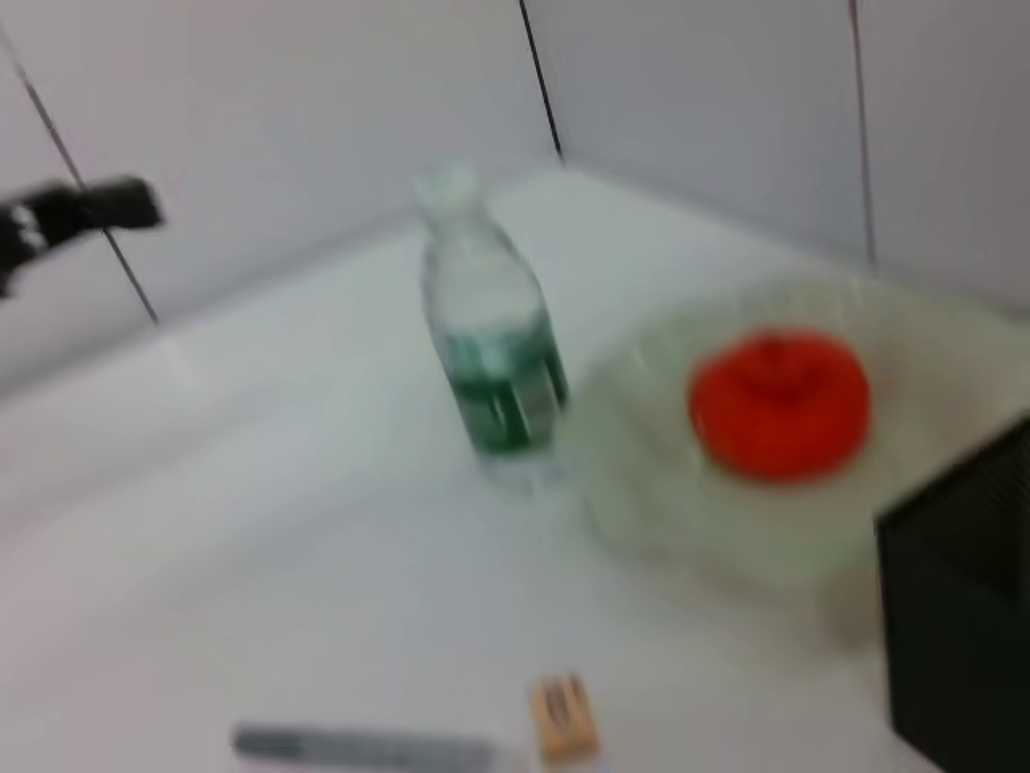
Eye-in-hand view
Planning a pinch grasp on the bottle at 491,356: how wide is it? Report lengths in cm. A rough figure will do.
6
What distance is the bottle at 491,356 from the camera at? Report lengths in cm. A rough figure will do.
47
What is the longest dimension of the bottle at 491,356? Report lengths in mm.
148
